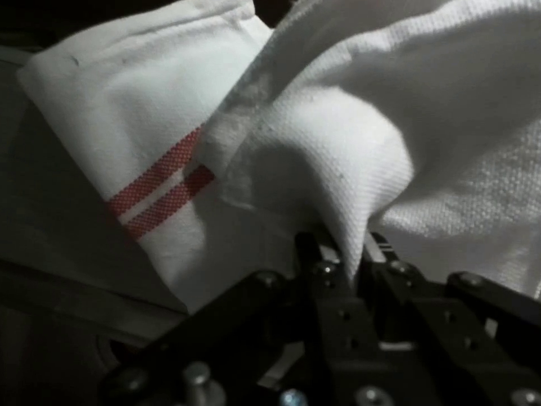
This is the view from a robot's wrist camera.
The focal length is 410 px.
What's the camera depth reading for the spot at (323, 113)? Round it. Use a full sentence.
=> The camera sees the spot at (323, 113) at a depth of 14 centimetres.
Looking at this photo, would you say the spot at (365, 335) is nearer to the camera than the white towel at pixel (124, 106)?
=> yes
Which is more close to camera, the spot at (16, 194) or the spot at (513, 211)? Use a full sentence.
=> When the spot at (16, 194) and the spot at (513, 211) are compared by distance to the camera, the closer is the spot at (513, 211).
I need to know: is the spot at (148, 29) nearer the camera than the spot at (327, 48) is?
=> no
